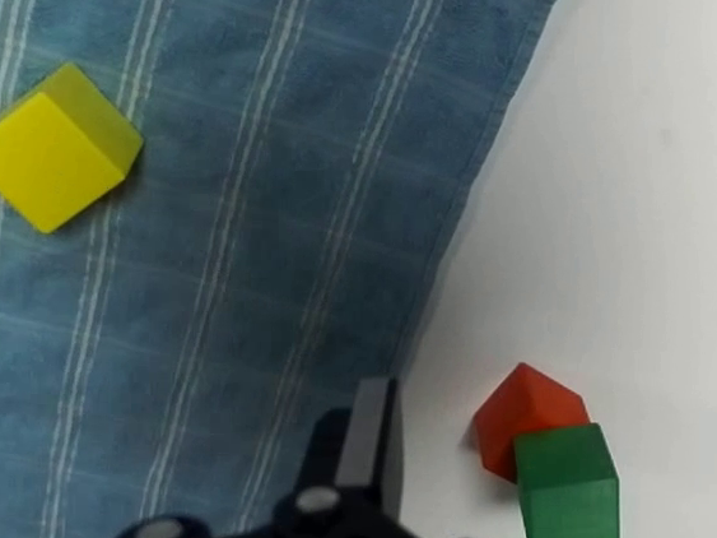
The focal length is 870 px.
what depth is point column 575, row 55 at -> 17.0 inches.
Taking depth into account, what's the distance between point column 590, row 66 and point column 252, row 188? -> 7.2 inches.
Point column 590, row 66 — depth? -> 17.1 inches.
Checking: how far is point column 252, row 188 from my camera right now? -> 18.1 inches.
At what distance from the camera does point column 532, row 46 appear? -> 16.7 inches.
